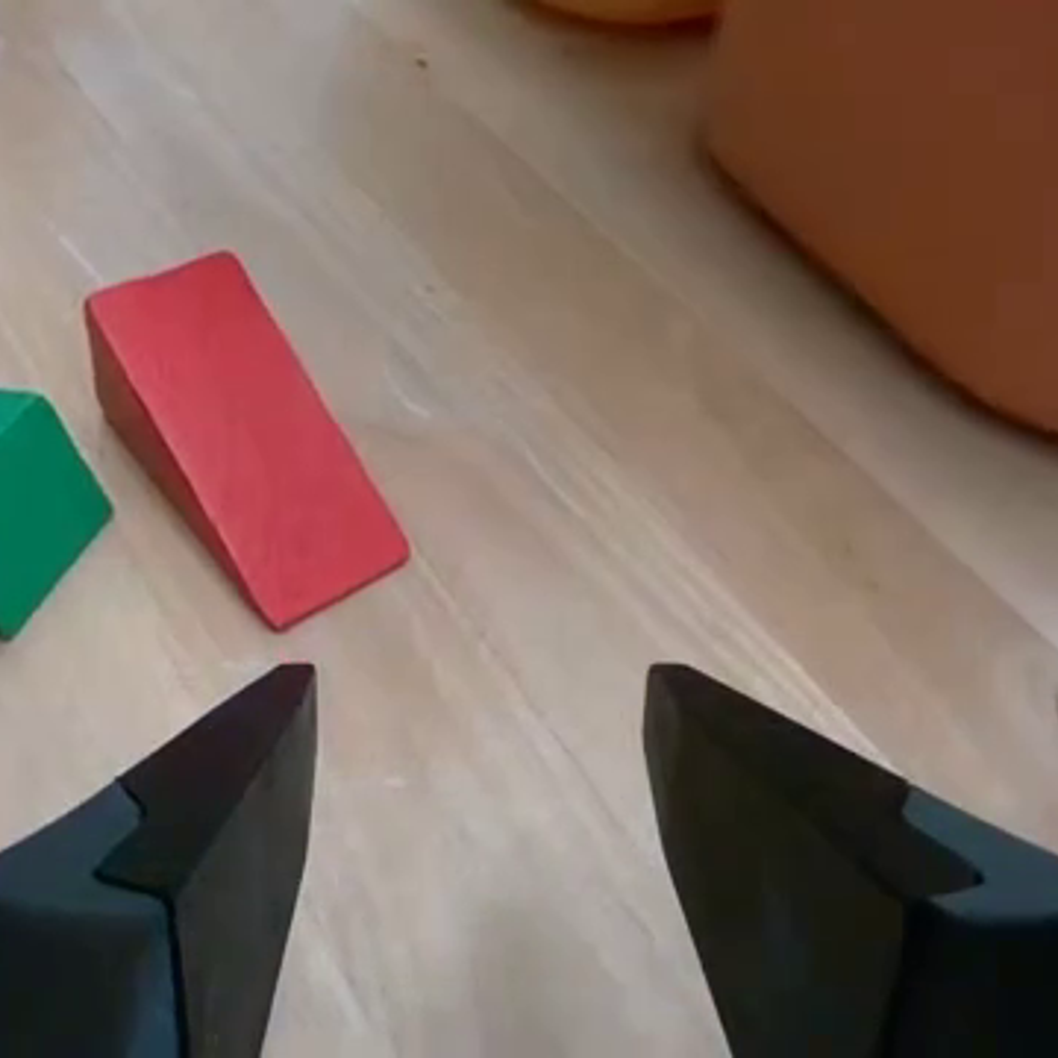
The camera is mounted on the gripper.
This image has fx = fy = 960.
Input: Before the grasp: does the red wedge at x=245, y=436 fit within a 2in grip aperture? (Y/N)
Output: Y
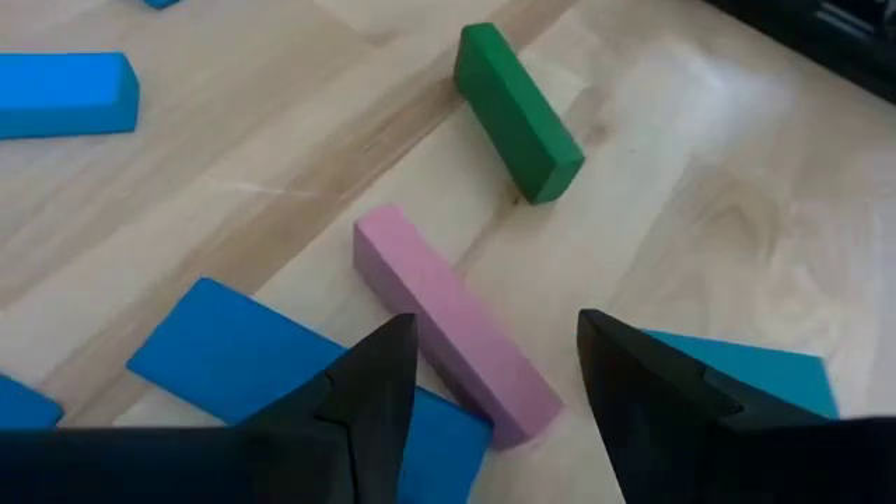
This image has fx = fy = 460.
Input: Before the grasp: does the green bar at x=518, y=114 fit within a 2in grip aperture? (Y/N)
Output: Y
